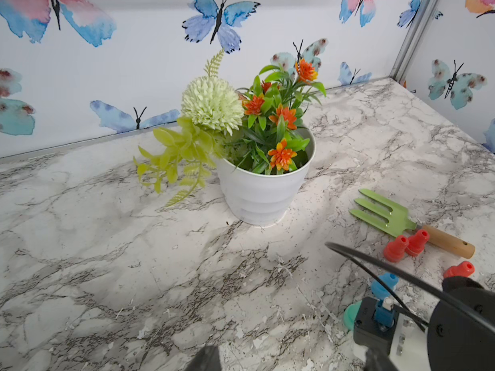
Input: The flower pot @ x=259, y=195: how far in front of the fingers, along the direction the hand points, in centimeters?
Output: about 22.6 centimeters
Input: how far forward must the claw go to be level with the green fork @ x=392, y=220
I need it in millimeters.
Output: about 317 millimeters
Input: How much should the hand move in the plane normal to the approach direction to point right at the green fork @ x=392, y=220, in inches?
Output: right: 6.7 inches and down: 5.2 inches
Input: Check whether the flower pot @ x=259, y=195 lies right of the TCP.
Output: no
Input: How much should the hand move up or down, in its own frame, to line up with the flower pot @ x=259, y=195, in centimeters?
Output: down: 4.7 centimeters
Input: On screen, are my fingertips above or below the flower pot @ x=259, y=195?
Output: below
